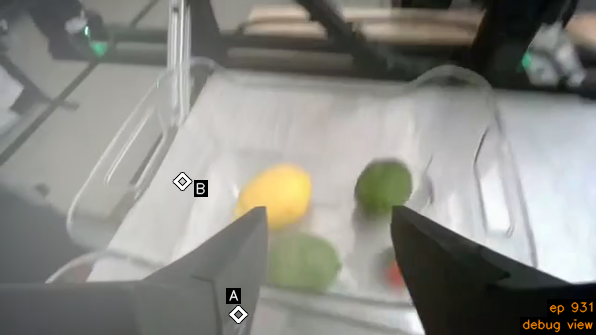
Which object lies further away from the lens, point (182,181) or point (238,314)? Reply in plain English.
Of point (182,181) and point (238,314), the more distant from the viewpoint is point (182,181).
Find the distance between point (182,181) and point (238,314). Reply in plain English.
Going straight from point (182,181) to point (238,314) covers 10.5 in.
